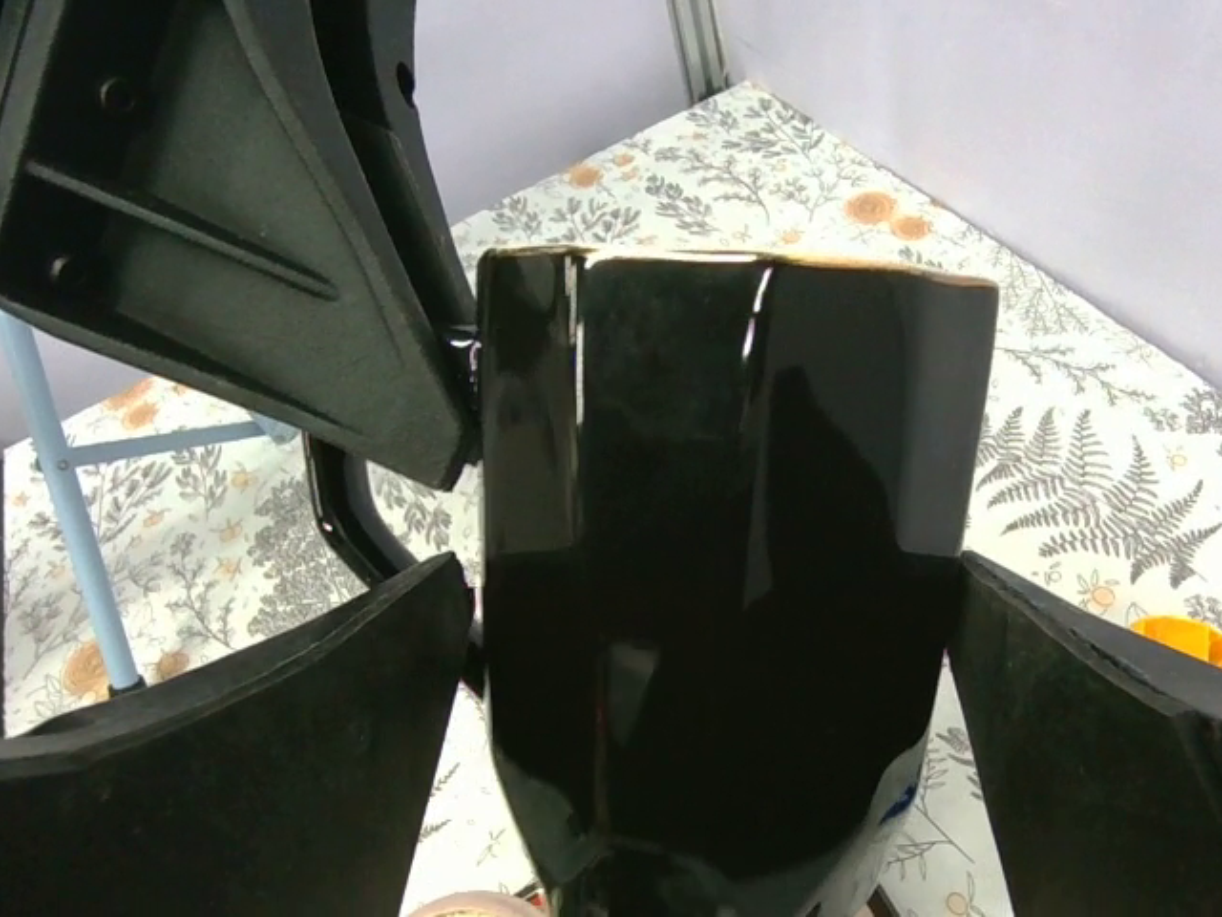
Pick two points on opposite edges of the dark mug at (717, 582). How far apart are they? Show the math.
Actual span ~ 7.2 cm
Edges: (484, 582), (961, 582)
Apparent span = 961 - 484 = 477 px
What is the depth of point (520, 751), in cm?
12.8
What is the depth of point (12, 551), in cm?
57.3
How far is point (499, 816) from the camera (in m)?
0.401
